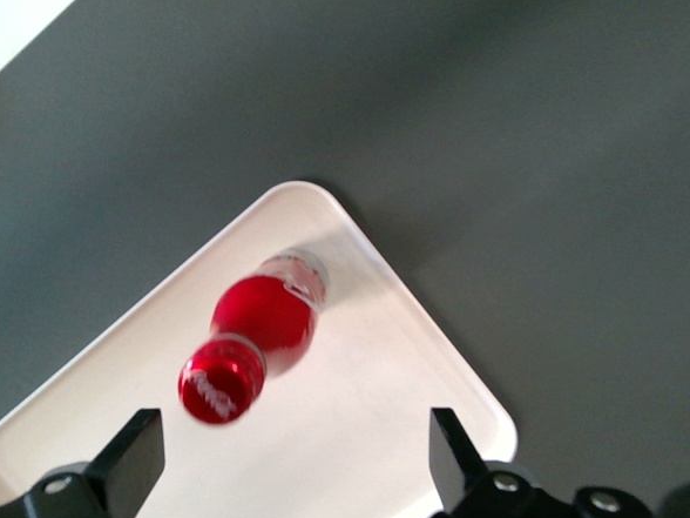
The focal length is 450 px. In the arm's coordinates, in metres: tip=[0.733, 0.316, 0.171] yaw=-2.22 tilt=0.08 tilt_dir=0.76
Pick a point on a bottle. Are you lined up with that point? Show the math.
Bottle: pixel (263, 320)
Where the gripper would land: (326, 306)
Gap right in the picture ≈ -0.021 m
Gap up in the picture ≈ 0.019 m (as if seen from straight overhead; perspective puts the point's pixel below the landing spot)
Picture right, in the arm's axes = (cos(yaw), sin(yaw)) = (cos(-2.22), sin(-2.22)) = (-0.605, -0.797)
Picture up, in the arm's axes = (-sin(yaw), cos(yaw)) = (0.797, -0.605)
Move = gap right × picture right + gap up × picture up = -0.021 × (-0.605, -0.797) + 0.019 × (0.797, -0.605) = (0.028, 0.005) m
New position = tip + move = (0.733, 0.316) + (0.028, 0.005) = (0.761, 0.321) m
Distance to move = √(0.028² + 0.005²) = 0.028 m
Lined up (within 0.02 m)? 0.028 ≥ 0.02, so no
